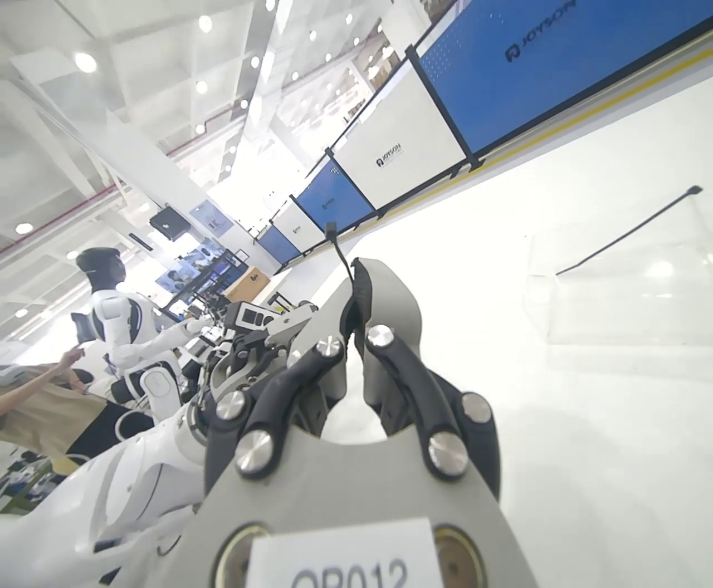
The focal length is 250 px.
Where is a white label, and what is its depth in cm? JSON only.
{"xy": [382, 554], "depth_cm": 4.3}
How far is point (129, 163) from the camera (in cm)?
314.6
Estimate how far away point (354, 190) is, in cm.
293.9
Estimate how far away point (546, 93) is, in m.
1.59
